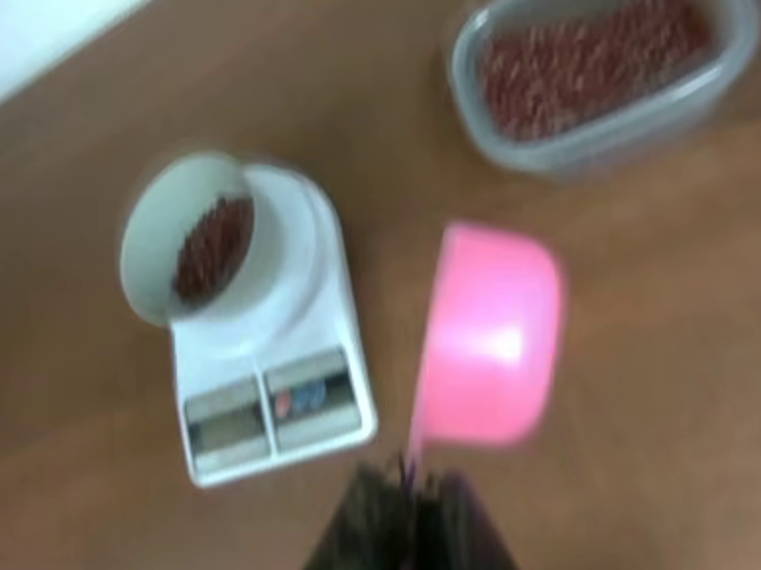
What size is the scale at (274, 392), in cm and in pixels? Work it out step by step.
Real size ≈ 21.9 cm
Edge pixels: (202, 151), (289, 463)
Apparent size = √((289 - 202)² + (463 - 151)²) = 324 px
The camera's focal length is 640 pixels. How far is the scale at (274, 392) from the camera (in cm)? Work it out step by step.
Depth = focal length × real size / apparent size = 640 × 21.9 / 324 = 43.3 cm
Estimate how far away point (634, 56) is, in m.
0.356
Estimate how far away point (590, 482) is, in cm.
34.9
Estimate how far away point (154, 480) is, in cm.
48.3
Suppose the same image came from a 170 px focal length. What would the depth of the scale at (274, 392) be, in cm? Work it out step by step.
Depth = focal length × real size / apparent size = 170 × 21.9 / 324 = 11.5 cm
